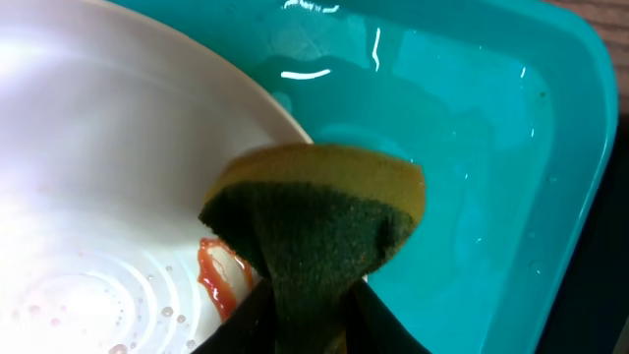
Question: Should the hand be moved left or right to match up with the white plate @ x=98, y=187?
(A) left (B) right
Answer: (A) left

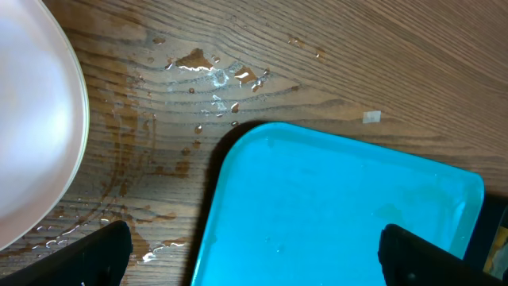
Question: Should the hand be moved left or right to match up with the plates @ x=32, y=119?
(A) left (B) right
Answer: (A) left

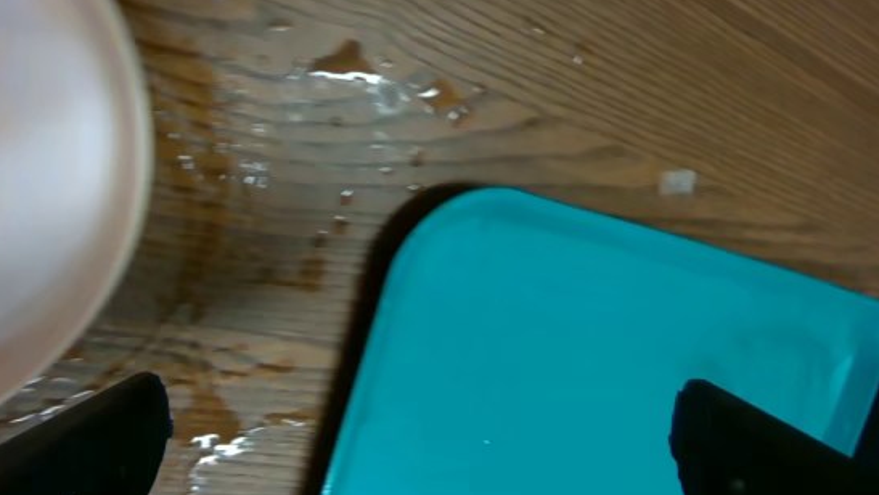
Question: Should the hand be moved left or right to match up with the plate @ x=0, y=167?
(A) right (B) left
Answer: (B) left

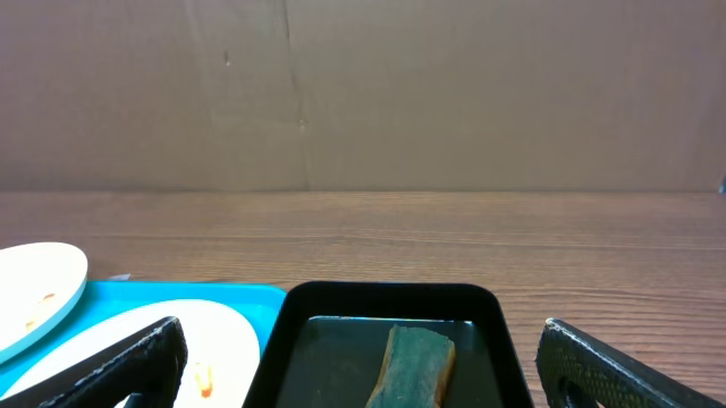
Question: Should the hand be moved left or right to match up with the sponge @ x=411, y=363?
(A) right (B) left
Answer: (A) right

